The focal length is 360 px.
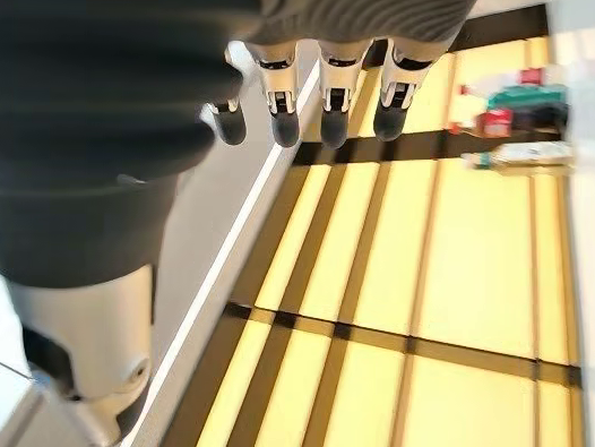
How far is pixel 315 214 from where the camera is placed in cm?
107.2

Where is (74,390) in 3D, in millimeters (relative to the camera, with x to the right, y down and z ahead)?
(-46, 34, 71)

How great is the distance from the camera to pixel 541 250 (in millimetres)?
780

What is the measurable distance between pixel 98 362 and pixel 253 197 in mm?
961

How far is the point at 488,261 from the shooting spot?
0.813 metres

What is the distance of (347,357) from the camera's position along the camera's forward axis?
0.812 meters

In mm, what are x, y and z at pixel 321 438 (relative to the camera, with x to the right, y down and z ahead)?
(50, 446, 736)

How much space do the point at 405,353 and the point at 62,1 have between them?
2.726ft

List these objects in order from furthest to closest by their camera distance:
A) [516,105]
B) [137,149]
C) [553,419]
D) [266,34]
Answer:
[516,105] → [553,419] → [266,34] → [137,149]

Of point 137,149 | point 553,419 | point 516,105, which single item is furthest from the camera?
point 516,105

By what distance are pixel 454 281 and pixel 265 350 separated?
0.477 meters

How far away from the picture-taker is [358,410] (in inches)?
29.14

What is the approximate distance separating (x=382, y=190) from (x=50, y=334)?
3.321ft

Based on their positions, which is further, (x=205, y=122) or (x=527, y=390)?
(x=527, y=390)

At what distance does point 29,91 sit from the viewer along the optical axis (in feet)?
0.161

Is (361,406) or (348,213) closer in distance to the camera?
(361,406)

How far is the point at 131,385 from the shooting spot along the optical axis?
0.257 ft

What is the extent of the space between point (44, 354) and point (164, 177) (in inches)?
1.66

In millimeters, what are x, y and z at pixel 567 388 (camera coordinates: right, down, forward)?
(468, 287, 629)

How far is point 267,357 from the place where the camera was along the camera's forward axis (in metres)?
0.870

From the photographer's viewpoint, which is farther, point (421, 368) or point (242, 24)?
point (421, 368)

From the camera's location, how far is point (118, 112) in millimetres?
56

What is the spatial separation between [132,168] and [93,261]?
0.019m
